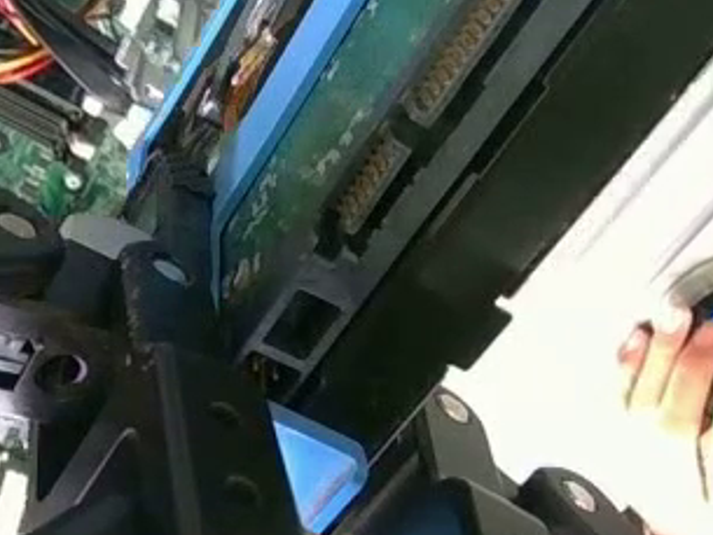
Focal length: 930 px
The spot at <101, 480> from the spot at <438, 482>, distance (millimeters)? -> 38 millimeters
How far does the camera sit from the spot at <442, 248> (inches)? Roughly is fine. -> 4 inches
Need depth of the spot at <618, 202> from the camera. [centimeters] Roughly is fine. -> 47 centimeters
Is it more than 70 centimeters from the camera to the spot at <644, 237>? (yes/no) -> No
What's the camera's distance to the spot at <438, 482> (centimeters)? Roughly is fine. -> 11 centimeters
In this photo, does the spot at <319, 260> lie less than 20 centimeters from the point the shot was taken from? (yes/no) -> Yes
